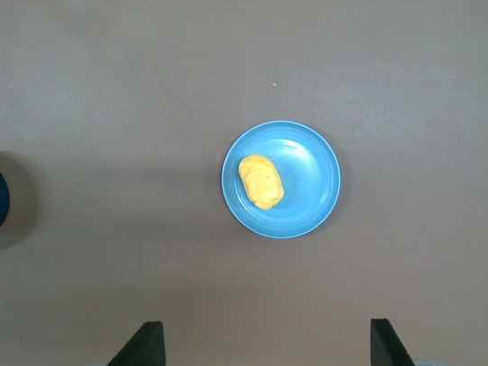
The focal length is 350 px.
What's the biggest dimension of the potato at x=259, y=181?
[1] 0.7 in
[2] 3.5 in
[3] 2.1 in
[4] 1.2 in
[2] 3.5 in
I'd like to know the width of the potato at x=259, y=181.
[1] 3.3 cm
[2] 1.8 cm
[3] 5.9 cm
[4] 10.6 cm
[3] 5.9 cm
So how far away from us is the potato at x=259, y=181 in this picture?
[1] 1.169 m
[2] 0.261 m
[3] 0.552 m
[3] 0.552 m
